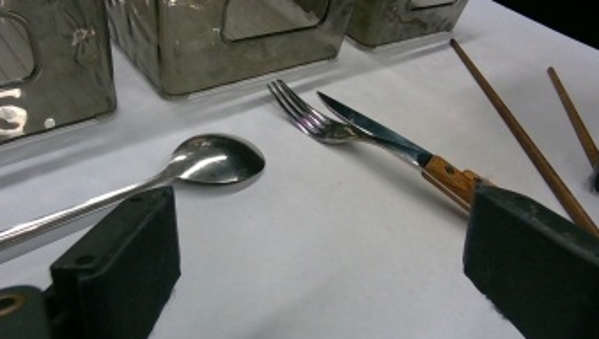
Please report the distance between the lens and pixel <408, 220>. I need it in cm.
19.8 cm.

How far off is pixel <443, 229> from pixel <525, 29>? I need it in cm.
39.1 cm.

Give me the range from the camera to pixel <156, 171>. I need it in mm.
185 mm.

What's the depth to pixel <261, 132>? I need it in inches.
8.8 in.

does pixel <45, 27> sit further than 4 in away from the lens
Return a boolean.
True

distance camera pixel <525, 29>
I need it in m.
0.470 m.

